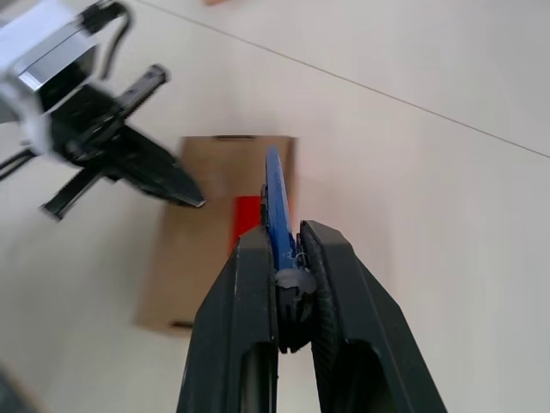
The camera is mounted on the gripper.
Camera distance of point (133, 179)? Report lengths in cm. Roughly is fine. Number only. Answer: 21
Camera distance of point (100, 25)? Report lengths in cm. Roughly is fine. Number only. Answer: 18
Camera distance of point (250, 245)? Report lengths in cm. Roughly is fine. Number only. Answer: 8
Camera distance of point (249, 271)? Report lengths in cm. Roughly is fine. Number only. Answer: 7
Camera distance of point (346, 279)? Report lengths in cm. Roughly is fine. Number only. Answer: 7
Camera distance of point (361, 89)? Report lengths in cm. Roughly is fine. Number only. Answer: 34
